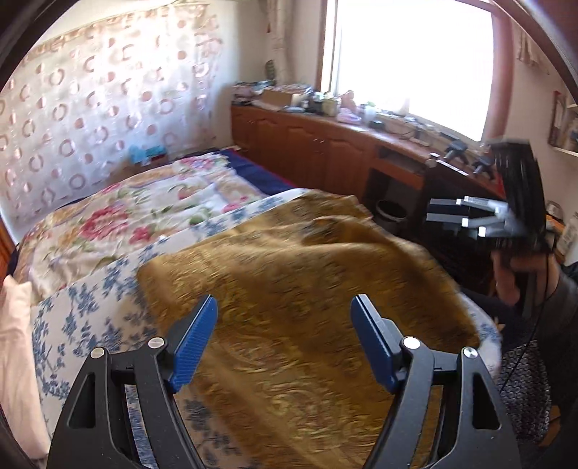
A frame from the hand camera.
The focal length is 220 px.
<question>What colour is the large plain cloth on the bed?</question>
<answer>The large plain cloth is mustard brown.</answer>
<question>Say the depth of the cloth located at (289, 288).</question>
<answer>about 191mm</answer>
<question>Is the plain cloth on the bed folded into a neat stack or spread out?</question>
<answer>Spread out, with some creases</answer>
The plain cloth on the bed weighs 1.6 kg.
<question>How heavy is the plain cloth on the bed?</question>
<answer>The plain cloth weighs 1.6 kg.</answer>
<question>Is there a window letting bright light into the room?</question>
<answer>Yes, there is.</answer>
